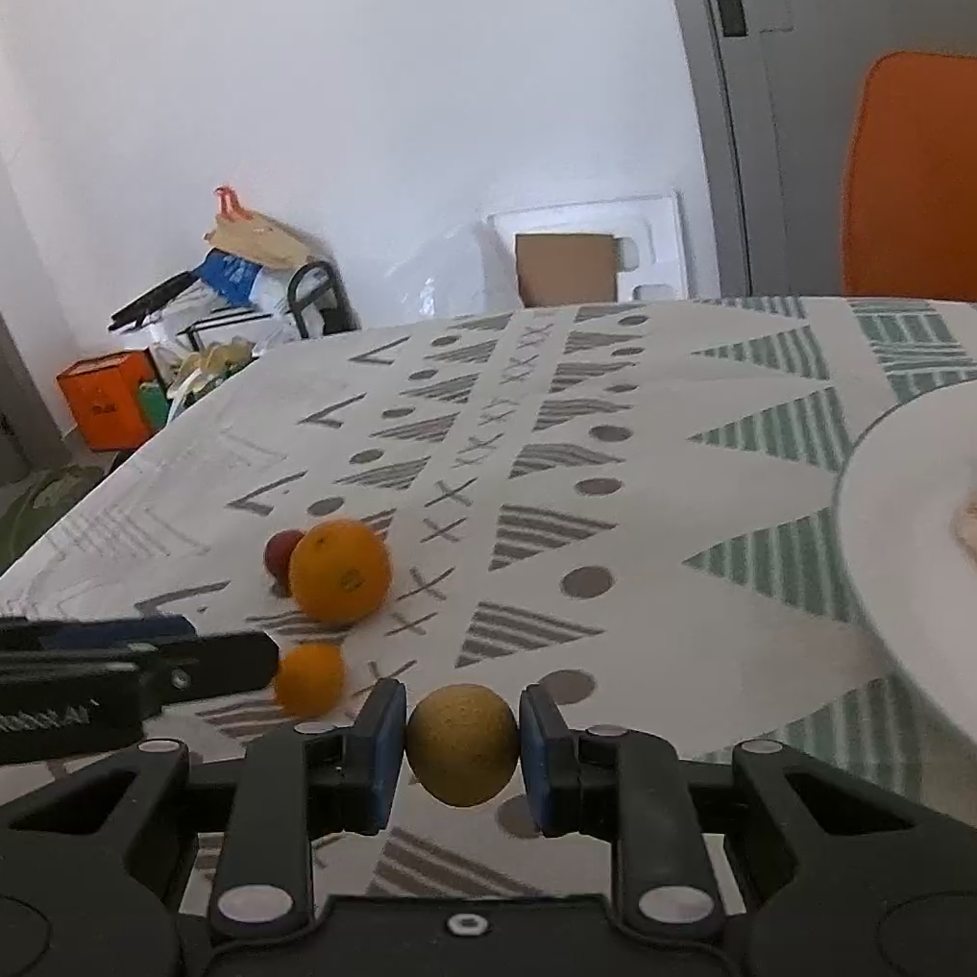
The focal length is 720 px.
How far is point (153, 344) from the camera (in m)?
1.911
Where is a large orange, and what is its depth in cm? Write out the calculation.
Pixel: (342, 573)
Endpoints: (340, 519), (340, 623)
Size in the image = 623 - 519 = 104 px
Actual size ≈ 3.9 cm
Depth = focal length · actual size / size in the image = 720 · 3.9 / 104 = 27.0 cm
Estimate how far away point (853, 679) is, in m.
0.189
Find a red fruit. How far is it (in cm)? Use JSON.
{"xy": [279, 552], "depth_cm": 28.8}
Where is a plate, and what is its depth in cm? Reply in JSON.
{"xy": [966, 630], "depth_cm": 18.3}
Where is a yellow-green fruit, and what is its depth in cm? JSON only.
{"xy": [459, 739], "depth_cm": 11.7}
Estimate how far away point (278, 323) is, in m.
1.767
